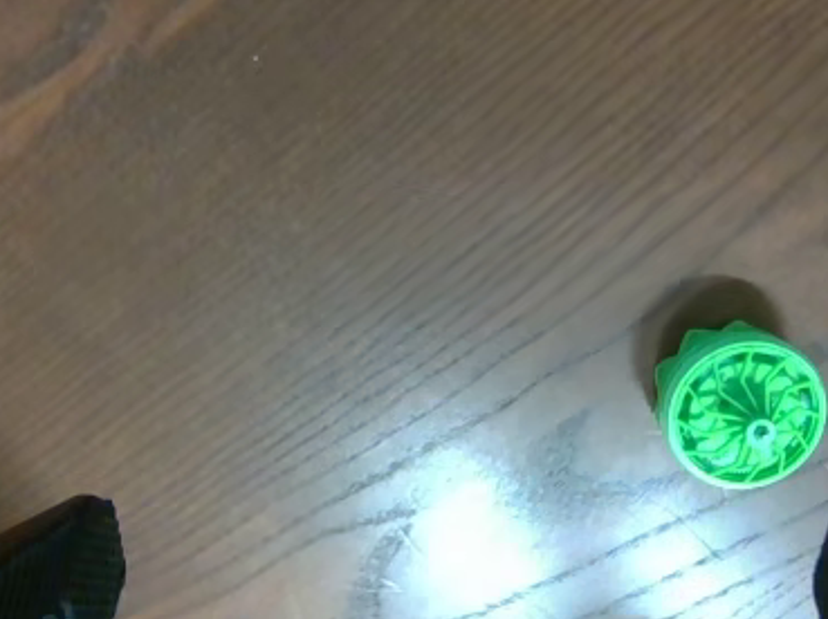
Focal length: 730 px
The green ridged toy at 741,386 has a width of 2.1 inches.
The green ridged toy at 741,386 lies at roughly 9.0 inches from the camera.
